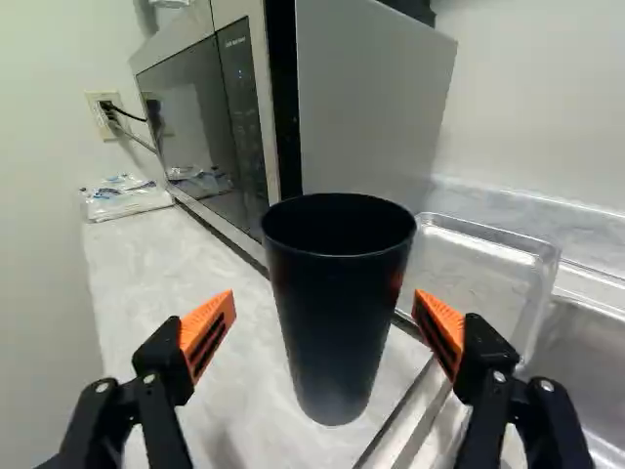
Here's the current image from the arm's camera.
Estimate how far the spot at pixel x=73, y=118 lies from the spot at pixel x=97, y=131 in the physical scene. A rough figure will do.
5 cm
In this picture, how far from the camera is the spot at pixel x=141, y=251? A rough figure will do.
43 cm
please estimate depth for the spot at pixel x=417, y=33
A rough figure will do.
29 cm
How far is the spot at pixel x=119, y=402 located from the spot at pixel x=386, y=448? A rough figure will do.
18 cm
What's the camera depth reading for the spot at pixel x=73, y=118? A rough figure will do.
53 cm
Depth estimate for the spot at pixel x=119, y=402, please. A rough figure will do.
10 cm
